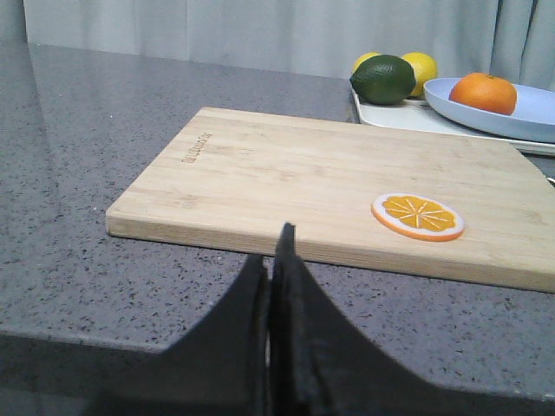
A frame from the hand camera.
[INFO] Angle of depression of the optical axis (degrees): 29 deg
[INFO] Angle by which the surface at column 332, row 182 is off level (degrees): 1 deg
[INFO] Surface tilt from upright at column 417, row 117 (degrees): 89 deg
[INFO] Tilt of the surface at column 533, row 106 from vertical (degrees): 44 deg
